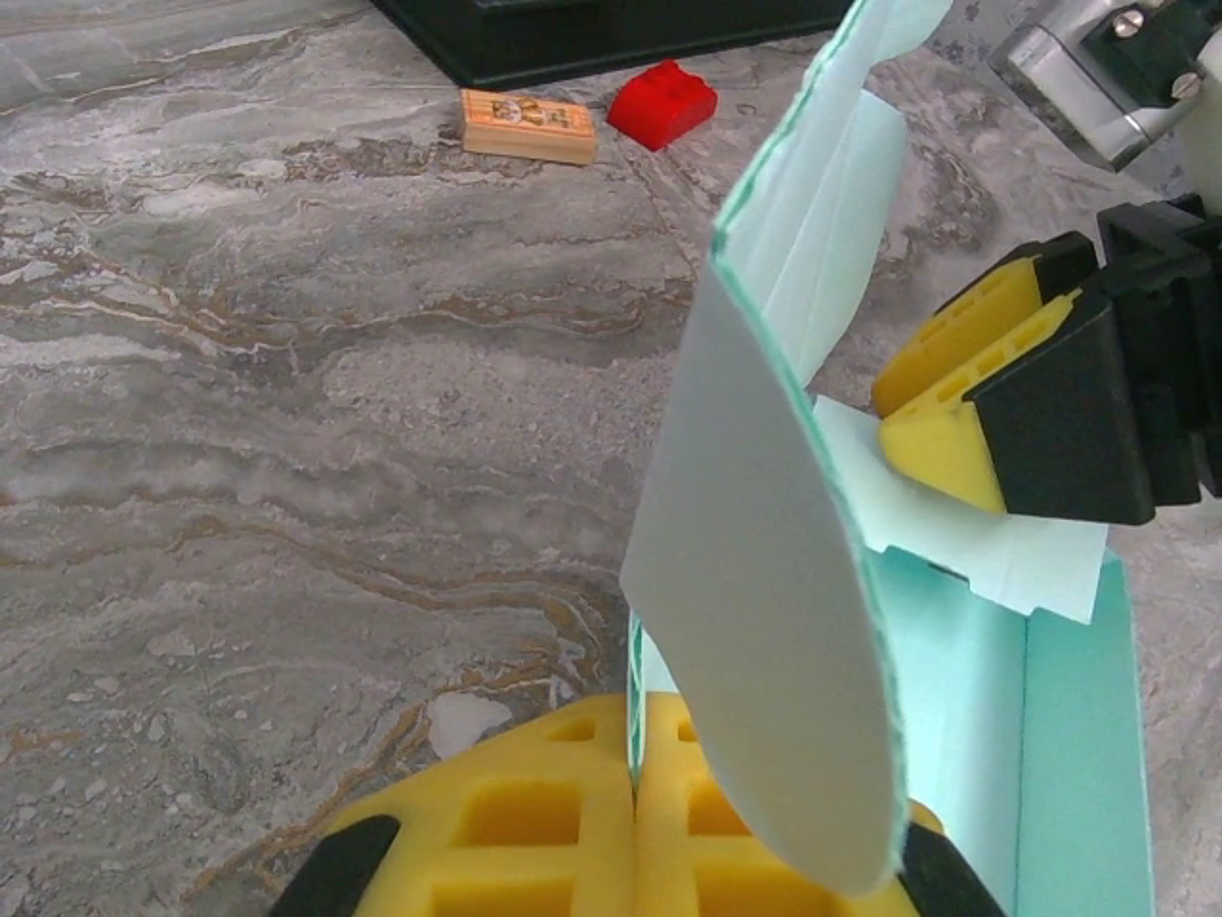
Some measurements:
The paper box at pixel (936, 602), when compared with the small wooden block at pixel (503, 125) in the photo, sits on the right.
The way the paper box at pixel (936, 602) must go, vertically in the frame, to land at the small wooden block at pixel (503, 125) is up.
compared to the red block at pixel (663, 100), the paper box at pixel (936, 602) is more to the right in this shot.
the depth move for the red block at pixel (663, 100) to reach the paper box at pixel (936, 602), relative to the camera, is closer
